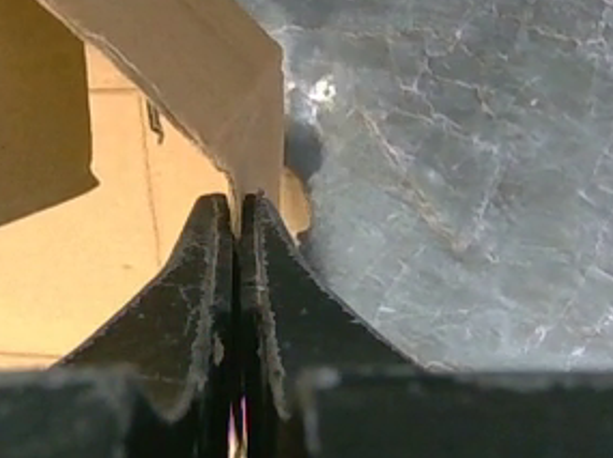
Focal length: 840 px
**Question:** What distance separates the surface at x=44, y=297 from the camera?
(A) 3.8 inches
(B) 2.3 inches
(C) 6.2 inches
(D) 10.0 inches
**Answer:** D

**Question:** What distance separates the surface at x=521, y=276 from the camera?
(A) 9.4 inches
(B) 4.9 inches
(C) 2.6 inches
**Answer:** A

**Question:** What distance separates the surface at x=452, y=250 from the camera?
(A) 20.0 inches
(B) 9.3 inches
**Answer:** B

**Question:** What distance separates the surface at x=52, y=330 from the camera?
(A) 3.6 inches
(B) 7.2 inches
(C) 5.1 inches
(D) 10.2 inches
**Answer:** D

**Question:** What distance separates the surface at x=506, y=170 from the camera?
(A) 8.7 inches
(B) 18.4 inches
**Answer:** A

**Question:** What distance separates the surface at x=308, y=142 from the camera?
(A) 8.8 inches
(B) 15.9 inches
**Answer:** A

